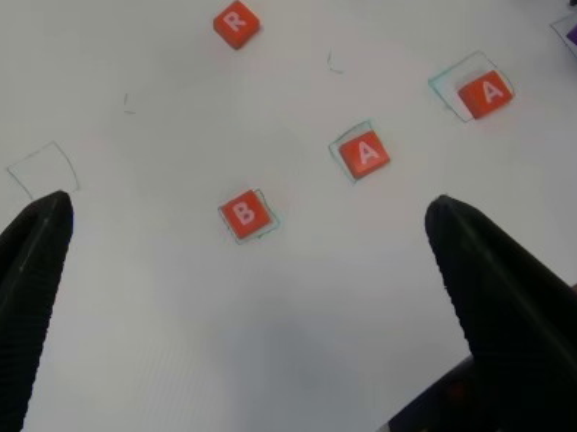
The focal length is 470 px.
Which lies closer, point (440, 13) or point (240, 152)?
point (240, 152)

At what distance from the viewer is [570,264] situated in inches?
16.92

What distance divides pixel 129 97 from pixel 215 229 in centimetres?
14.3

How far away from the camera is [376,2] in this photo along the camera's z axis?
0.450m

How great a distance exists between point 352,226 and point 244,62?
175mm

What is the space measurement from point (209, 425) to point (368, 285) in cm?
17.2

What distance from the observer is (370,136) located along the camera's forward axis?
41.2 centimetres

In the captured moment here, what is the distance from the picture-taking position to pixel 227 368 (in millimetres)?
378

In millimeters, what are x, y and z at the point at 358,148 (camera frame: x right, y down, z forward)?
(56, -56, 409)

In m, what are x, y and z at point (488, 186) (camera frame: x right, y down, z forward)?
(0.167, -0.025, 0.433)

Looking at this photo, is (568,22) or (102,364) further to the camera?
(568,22)

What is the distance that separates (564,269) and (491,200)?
8.0 centimetres

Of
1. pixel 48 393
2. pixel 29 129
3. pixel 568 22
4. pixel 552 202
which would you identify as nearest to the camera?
pixel 48 393

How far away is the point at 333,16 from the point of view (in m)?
0.443

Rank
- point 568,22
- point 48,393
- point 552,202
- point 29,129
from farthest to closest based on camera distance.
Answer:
point 568,22 → point 552,202 → point 29,129 → point 48,393

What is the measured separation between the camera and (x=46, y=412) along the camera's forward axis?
1.157ft

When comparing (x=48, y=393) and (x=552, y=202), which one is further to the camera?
(x=552, y=202)

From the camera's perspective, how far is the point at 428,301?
1.341 feet

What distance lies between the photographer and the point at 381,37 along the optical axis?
0.445 metres

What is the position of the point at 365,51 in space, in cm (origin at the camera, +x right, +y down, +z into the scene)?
(6.7, -14.7, 44.1)

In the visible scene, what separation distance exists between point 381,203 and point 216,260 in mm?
148

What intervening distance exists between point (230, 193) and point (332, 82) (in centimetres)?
13.5

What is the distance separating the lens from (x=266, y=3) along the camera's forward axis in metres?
0.437
